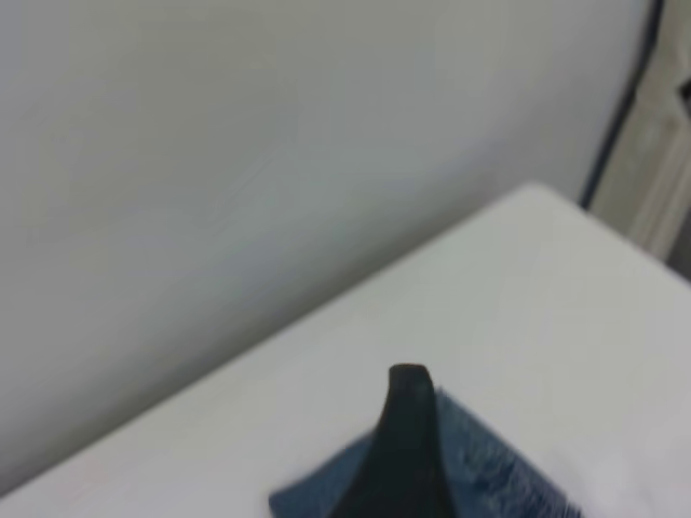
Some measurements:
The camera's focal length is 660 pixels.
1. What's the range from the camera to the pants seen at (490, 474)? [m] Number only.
0.714
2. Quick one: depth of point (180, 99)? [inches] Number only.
23.7
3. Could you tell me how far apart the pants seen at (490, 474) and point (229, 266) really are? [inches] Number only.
14.9
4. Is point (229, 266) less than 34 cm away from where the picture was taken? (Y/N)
N
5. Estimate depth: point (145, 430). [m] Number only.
0.762
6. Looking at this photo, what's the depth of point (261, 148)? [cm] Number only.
70.7
